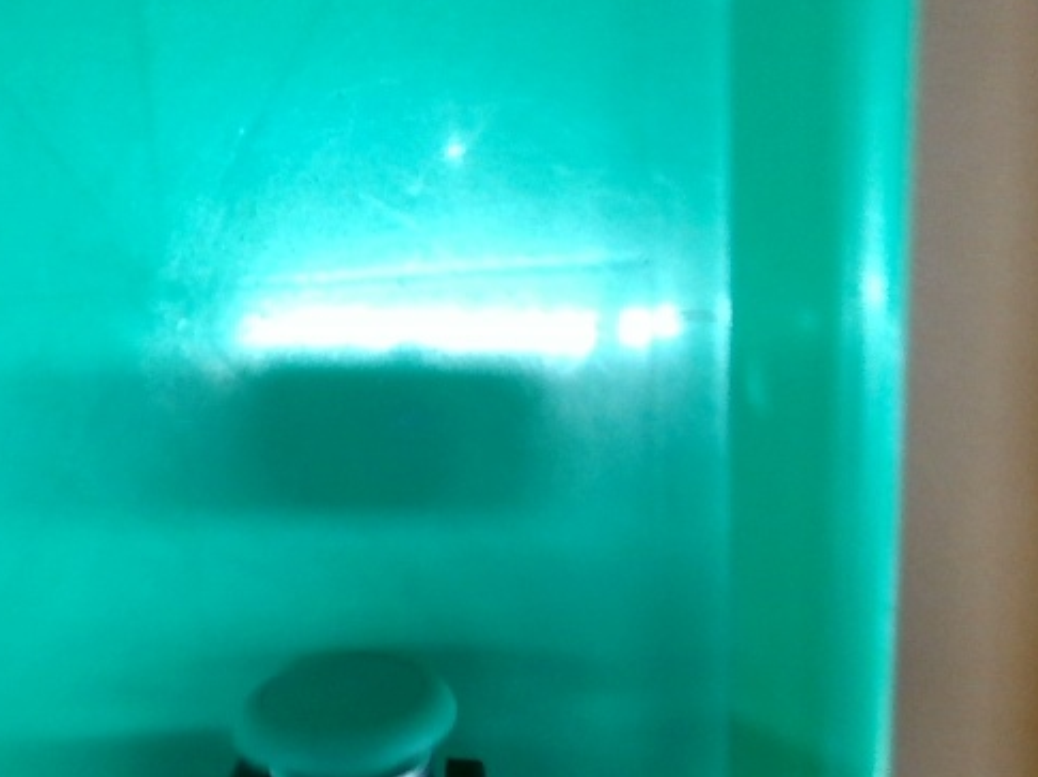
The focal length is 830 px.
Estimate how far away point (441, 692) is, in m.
0.148
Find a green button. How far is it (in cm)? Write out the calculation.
Pixel: (347, 718)
Endpoints: (243, 720), (452, 728)
Span in pixels = √((452 - 243)² + (728 - 720)²) = 209 px
Physical span ≈ 3.6 cm
Depth = focal length × physical span / span in pixels = 830 × 3.6 / 209 = 14.3 cm
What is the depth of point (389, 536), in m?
0.161
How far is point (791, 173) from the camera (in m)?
0.141
